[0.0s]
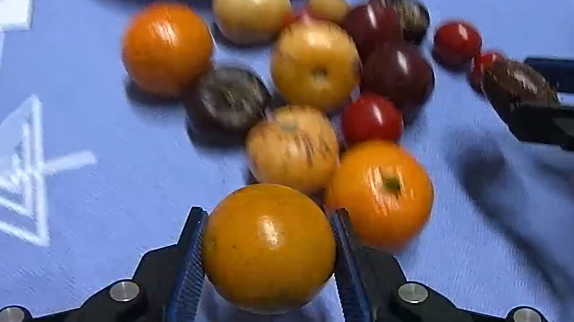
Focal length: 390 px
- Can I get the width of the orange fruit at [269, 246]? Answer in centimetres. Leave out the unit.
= 4
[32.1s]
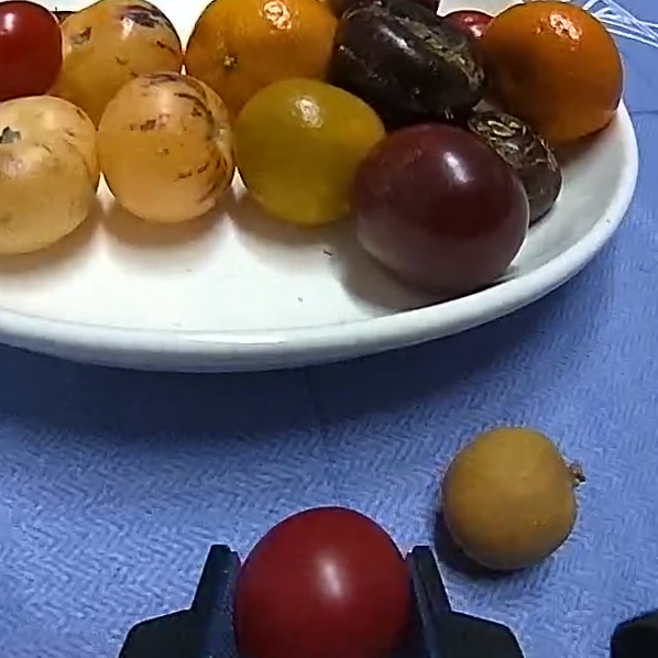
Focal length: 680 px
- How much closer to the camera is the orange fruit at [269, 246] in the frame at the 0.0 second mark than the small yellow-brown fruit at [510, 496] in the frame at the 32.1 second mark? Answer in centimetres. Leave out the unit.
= 3
